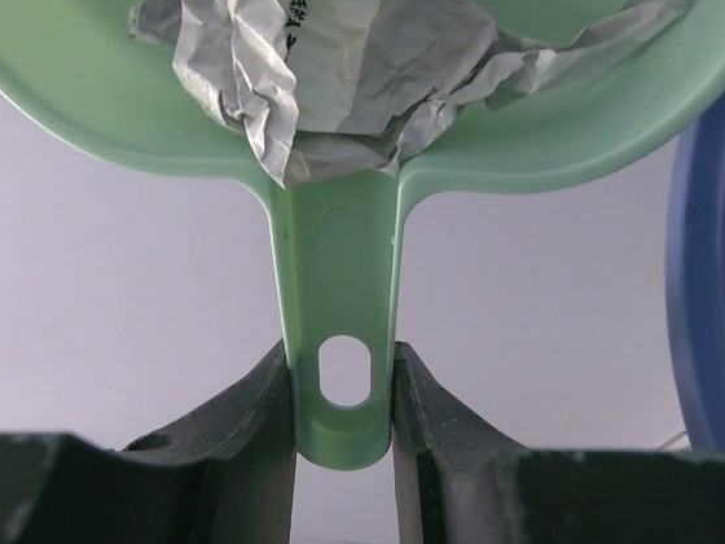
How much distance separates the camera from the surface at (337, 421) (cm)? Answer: 12.4 cm
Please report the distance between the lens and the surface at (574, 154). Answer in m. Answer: 0.090 m
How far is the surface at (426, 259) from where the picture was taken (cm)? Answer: 30.8 cm
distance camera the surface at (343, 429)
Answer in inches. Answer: 4.9 in
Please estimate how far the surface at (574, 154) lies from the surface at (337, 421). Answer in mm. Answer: 80 mm
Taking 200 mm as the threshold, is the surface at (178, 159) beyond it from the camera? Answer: no
